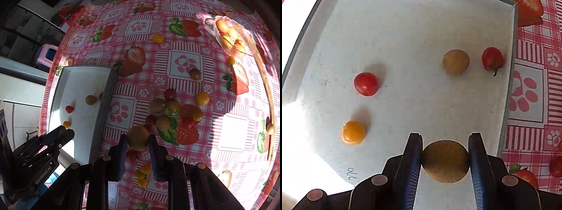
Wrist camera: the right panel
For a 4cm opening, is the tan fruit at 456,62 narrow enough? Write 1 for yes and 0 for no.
1

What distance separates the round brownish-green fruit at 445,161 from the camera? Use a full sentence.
The distance from the camera to the round brownish-green fruit at 445,161 is 10.4cm.

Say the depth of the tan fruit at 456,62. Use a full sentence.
The tan fruit at 456,62 sits 19.4cm from the camera.

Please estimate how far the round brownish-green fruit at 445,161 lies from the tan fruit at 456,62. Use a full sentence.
The actual distance between the round brownish-green fruit at 445,161 and the tan fruit at 456,62 is close to 10.8cm.

